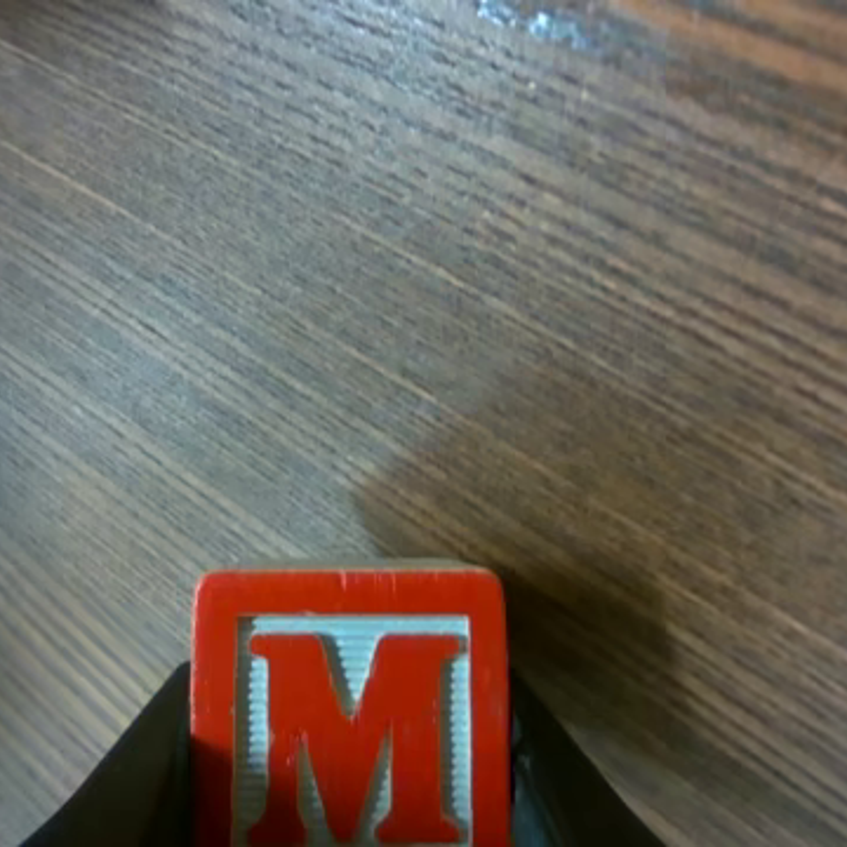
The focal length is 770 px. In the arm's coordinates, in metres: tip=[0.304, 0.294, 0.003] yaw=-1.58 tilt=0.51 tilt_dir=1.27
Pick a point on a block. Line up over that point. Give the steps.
Block: pixel (351, 709)
Going straight down, the gripper lands at: (408, 641)
Offset right in the image ~ 0.009 m, ignoring height (the point only appears left of the landing spot because of the viewpoint)
Offset up in the image ~ 0.013 m, ignoring height (the point only appears below the landing spot because of the viewpoint)
Image right, in the arm's axes = (cos(yaw), sin(yaw)) = (cos(-1.58), sin(-1.58)) = (-0.009, -1.000)
Image up, in the arm's axes = (-sin(yaw), cos(yaw)) = (1.000, -0.009)
Move = offset right * image right + offset up * image up = 0.009 * (-0.009, -1.000) + 0.013 * (1.000, -0.009) = (0.013, -0.009) m
Goal = tip + move = (0.304, 0.294) + (0.013, -0.009) = (0.317, 0.285) m
Length of the move = sqrt(0.013**2 + (-0.009)**2) = 0.016 m
Lined up to begin with (within 0.02 m)? 0.016 < 0.02, so yes
